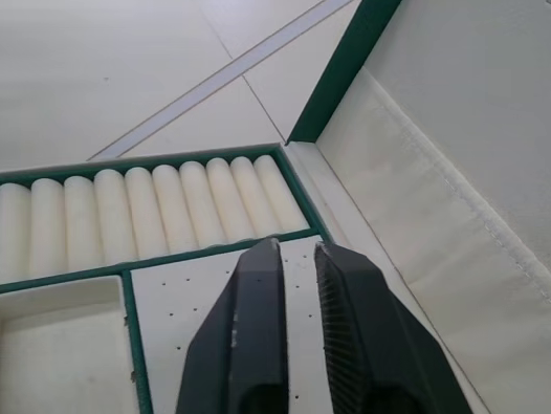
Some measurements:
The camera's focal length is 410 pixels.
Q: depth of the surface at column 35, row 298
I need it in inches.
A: 6
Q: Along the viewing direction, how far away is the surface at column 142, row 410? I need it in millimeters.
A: 136
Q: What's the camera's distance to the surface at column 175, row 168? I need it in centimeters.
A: 23
